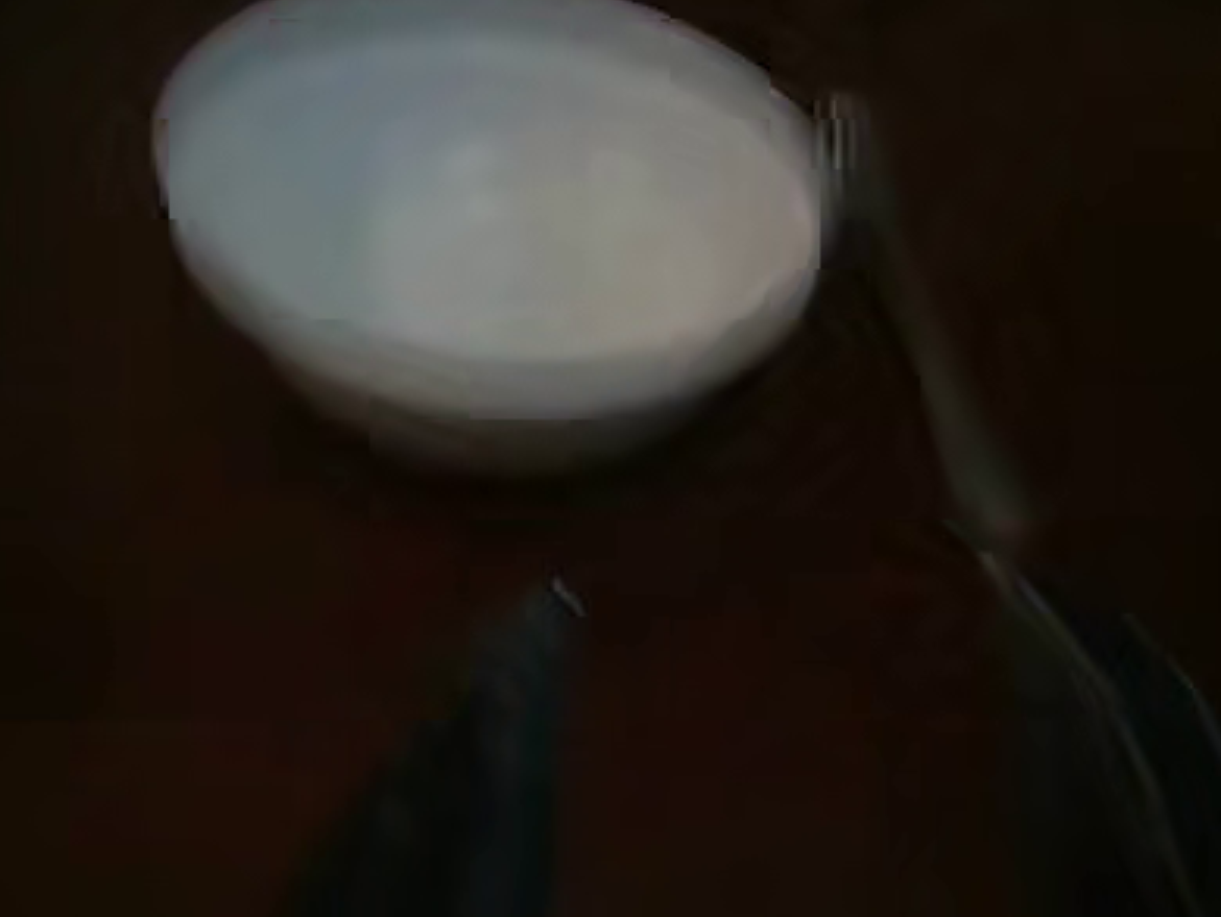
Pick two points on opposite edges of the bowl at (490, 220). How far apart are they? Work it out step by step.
True size ≈ 15.3 cm
Edges: (170, 220), (821, 220)
Size in pixels = 821 - 170 = 651 px
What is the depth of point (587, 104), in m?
0.351
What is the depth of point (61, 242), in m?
0.344
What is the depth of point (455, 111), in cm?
34.9
